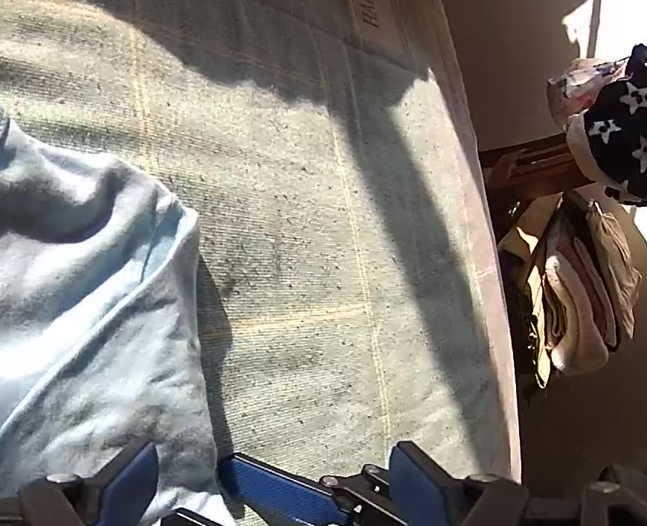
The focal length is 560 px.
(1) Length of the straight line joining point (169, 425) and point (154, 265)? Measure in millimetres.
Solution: Approx. 63 millimetres
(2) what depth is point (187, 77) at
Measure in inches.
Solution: Approx. 10.0 inches
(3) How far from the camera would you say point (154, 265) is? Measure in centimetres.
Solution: Approx. 20.9 centimetres
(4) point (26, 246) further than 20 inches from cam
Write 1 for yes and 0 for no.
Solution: 0
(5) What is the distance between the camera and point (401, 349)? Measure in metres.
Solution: Approx. 0.371 metres
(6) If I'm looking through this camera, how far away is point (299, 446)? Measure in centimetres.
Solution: Approx. 27.0 centimetres
